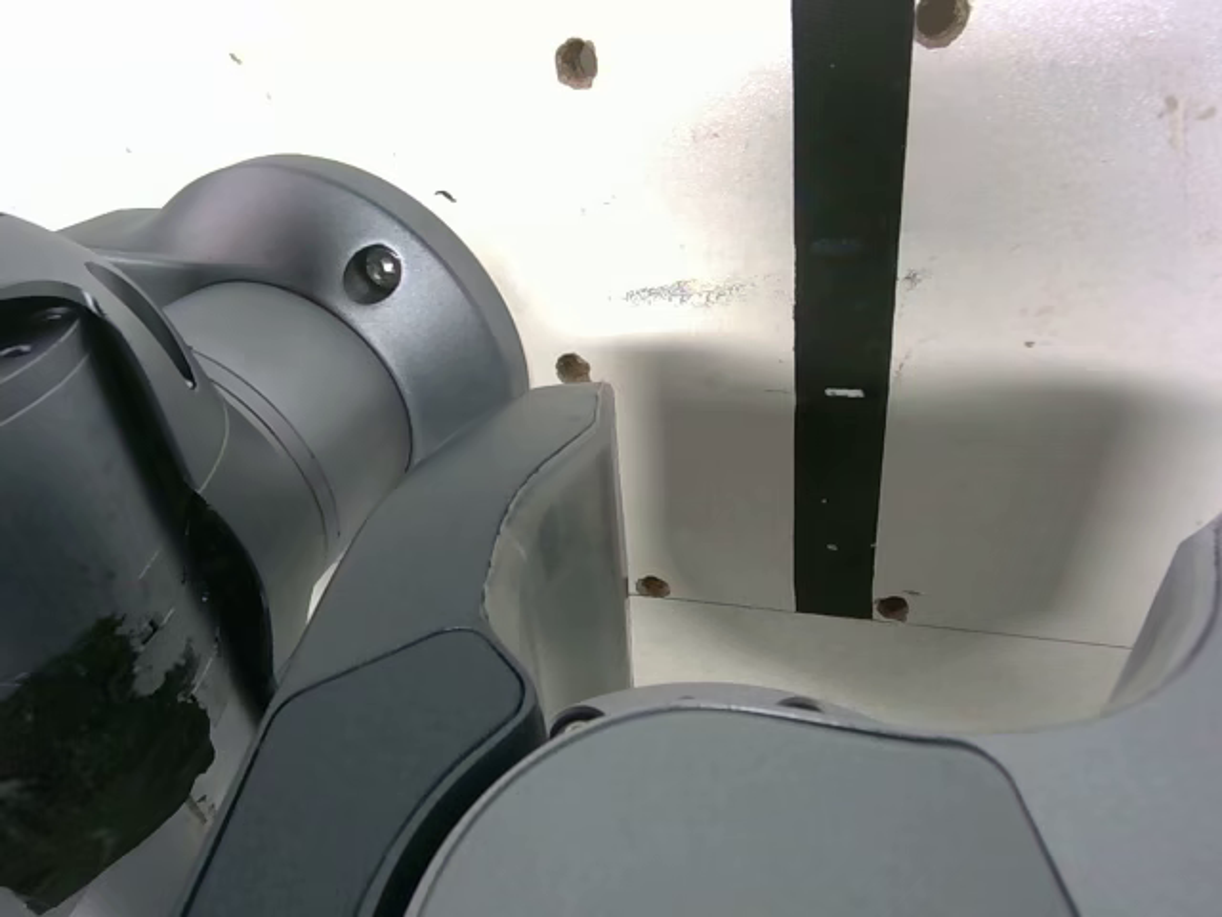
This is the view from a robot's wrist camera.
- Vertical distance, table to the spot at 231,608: 84 mm.
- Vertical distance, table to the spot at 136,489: 91 mm.
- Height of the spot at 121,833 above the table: 118 mm.
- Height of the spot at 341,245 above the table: 16 mm.
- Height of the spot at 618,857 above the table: 127 mm.
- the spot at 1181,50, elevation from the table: 0 mm.
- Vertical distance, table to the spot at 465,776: 122 mm.
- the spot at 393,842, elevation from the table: 128 mm.
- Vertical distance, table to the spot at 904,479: 0 mm.
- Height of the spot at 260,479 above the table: 67 mm.
